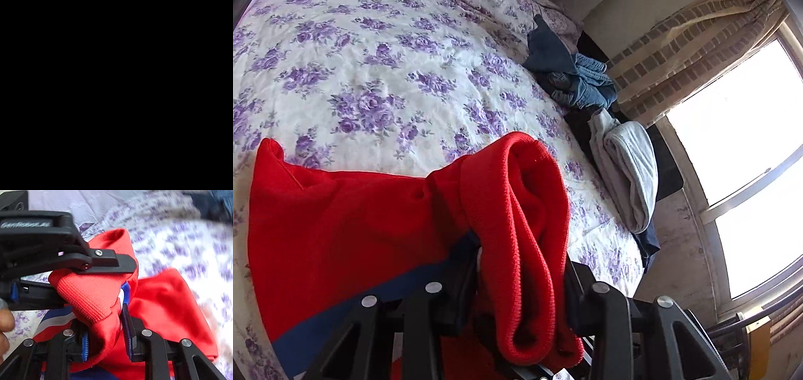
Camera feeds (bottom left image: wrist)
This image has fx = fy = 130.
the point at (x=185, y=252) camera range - 26.4 centimetres
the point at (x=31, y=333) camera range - 21.7 centimetres
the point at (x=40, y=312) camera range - 26.8 centimetres
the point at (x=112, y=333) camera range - 9.0 centimetres
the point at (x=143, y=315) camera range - 15.0 centimetres
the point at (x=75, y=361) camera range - 6.7 centimetres
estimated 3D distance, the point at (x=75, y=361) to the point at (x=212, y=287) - 19.3 centimetres
